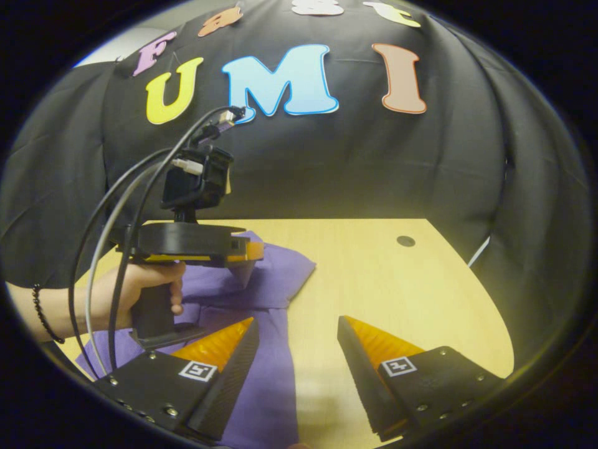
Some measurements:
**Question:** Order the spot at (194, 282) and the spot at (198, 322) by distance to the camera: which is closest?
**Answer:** spot at (198, 322)

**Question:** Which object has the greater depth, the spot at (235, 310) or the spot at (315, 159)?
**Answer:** spot at (315, 159)

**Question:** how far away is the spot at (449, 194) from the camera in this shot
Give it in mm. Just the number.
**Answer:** 513

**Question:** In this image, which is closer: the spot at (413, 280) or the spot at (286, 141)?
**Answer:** spot at (413, 280)

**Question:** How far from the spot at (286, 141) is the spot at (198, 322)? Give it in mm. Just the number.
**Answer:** 538

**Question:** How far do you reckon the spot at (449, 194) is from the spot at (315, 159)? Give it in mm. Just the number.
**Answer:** 454

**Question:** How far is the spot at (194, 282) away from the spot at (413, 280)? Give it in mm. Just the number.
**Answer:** 440

